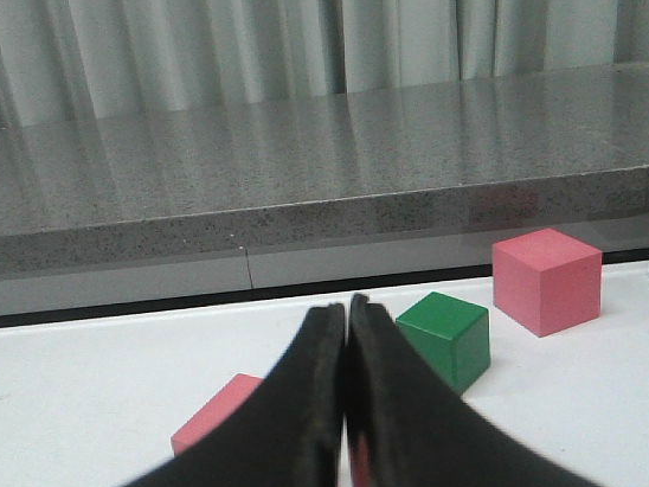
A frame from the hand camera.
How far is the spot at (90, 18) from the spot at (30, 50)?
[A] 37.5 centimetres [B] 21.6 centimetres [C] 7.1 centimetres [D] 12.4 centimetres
[D]
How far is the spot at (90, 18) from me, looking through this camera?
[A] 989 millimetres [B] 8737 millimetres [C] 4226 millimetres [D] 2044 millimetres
[A]
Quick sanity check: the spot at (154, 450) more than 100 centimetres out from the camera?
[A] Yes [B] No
[B]
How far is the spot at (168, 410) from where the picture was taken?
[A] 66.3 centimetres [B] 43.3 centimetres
[B]
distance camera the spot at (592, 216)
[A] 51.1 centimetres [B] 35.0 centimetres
[A]
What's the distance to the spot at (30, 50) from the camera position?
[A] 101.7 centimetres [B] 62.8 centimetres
[A]
